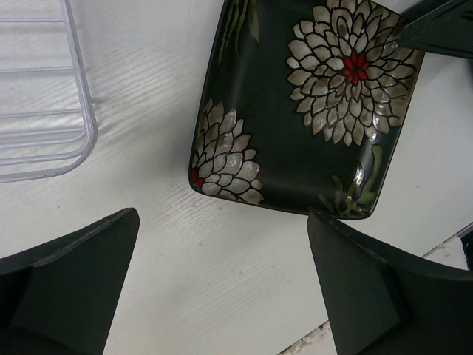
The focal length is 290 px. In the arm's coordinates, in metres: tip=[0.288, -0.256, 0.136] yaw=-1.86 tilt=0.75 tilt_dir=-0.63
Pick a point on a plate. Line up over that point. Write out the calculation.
Plate: at (303, 111)
Spot straight below the gripper: (193, 182)
Gap right in the image ≈ 0.104 m
Gap up in the image ≈ 0.060 m
Image right, in the arm's axes = (cos(yaw), sin(yaw)) = (cos(-1.86), sin(-1.86)) = (-0.285, -0.958)
Image up, in the arm's axes = (-sin(yaw), cos(yaw)) = (0.958, -0.285)
Move = gap right * image right + gap up * image up = 0.104 * (-0.285, -0.958) + 0.060 * (0.958, -0.285) = (0.028, -0.117) m
Target = tip + move = (0.288, -0.256) + (0.028, -0.117) = (0.316, -0.373) m
Distance to move = sqrt(0.028^2 + (-0.117)^2) = 0.120 m
Already lined up (within 0.02 m)? 0.120 >= 0.02, so no
